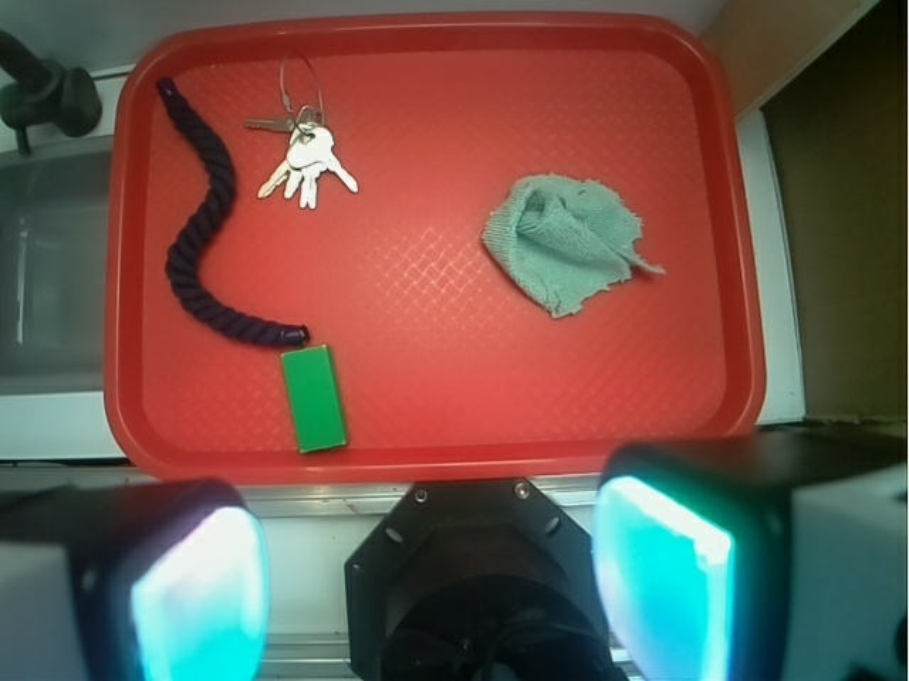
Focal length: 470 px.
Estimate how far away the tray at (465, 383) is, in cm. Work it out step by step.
Actual size ≈ 42.3 cm
Edges: (109, 259), (749, 235)
Size in pixels = √((749 − 109)² + (259 − 235)²) = 640 px
Depth = focal length × actual size / size in pixels = 470 × 42.3 / 640 = 31.1 cm
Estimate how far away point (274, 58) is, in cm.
31.5
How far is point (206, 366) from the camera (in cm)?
30.0
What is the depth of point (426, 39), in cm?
31.0
